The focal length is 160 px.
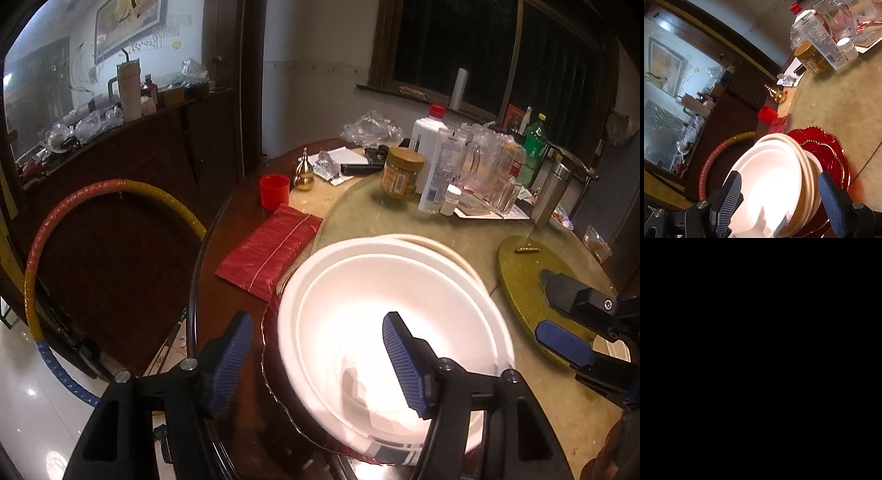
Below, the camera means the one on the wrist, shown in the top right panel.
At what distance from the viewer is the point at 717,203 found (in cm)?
7.9

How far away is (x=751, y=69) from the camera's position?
1.541m

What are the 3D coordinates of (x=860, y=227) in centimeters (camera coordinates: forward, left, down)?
(5.0, -4.6, 5.0)

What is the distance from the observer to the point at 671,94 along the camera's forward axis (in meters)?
1.139

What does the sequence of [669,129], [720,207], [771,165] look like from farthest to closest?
[669,129] → [771,165] → [720,207]

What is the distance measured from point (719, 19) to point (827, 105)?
1823mm

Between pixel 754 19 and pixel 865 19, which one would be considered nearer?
pixel 865 19

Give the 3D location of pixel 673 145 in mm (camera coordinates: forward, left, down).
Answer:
(1069, 709, 184)

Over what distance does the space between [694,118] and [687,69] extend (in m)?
0.480

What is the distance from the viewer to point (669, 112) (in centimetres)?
110.1

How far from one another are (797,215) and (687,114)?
1248mm

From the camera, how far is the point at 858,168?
0.698ft

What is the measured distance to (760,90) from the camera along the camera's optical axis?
5.037ft

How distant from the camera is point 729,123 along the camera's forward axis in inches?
48.36

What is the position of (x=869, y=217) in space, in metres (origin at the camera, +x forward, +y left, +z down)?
(0.054, -0.053, 0.049)

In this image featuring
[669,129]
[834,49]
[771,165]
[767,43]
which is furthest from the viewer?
[767,43]

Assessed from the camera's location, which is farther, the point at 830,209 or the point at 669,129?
the point at 669,129

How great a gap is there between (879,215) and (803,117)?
1.161 ft

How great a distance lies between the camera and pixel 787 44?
1.690 m

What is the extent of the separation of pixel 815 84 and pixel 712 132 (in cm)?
89.9

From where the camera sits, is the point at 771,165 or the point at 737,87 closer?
the point at 771,165

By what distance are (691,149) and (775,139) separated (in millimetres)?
1031

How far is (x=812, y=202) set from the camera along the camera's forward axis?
13.9 centimetres
